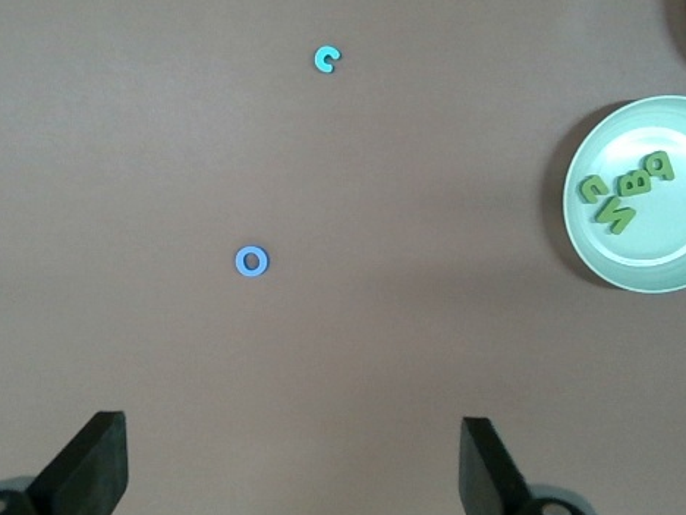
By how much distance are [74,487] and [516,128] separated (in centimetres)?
54.2

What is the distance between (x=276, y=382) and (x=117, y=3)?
0.42 m

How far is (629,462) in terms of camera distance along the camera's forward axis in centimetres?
65.2

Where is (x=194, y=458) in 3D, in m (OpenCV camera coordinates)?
(-0.166, 0.224, 0.641)

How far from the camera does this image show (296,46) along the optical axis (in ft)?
1.82

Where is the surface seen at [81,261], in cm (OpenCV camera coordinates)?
(-27.7, 0.4, 59.4)

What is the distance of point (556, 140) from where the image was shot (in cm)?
57.9

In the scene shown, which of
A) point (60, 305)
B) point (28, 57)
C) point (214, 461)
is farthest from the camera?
point (214, 461)

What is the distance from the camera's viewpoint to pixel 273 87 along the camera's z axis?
563 millimetres

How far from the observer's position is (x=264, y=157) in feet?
1.89

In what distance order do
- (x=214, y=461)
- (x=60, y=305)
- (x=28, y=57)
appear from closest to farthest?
1. (x=28, y=57)
2. (x=60, y=305)
3. (x=214, y=461)

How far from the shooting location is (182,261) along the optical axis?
596 millimetres

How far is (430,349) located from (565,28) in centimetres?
35.7

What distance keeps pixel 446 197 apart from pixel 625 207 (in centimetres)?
18.4

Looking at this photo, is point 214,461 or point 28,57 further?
point 214,461

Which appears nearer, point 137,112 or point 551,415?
point 137,112

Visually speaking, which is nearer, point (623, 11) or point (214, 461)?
point (623, 11)

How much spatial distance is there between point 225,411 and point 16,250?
28.1 centimetres

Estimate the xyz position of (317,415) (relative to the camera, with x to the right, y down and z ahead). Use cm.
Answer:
(-2.9, 17.4, 63.3)

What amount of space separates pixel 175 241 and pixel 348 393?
24.8 centimetres

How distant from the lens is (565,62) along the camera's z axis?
564 mm

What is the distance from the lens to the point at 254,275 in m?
0.60

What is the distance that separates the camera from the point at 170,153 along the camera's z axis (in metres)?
0.57
